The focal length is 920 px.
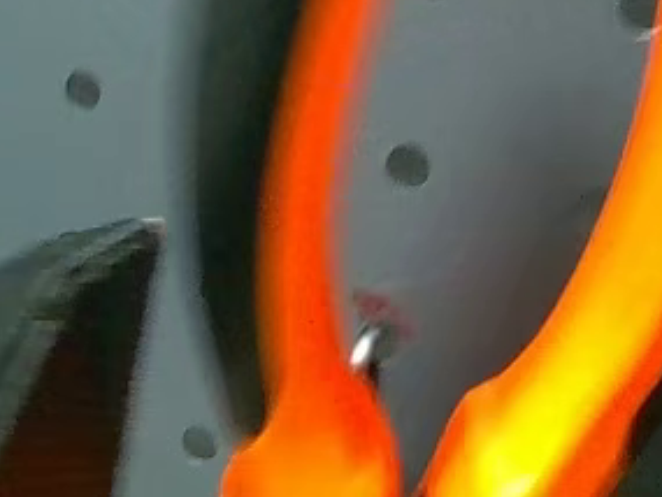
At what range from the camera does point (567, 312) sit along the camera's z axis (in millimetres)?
87

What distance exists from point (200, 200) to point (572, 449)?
0.144 ft

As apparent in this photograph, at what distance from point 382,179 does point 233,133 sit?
58mm

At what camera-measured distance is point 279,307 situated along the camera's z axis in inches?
3.11

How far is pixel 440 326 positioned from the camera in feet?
0.41

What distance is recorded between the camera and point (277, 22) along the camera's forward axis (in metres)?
0.07

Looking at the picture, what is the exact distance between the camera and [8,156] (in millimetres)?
146

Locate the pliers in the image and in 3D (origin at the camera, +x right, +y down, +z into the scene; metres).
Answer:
[642,228], at (0.027, -0.002, 0.078)

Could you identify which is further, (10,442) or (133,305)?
(133,305)

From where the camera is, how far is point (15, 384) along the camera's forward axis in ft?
0.23

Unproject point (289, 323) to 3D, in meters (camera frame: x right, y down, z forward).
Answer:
(-0.004, 0.006, 0.080)

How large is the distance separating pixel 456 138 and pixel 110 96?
5.3 centimetres

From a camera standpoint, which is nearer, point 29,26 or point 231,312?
point 231,312

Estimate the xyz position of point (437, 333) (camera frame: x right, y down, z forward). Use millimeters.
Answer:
(15, 11, 125)

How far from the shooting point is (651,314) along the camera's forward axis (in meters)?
0.08

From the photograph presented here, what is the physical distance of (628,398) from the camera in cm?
8.6

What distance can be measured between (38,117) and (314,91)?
0.287ft
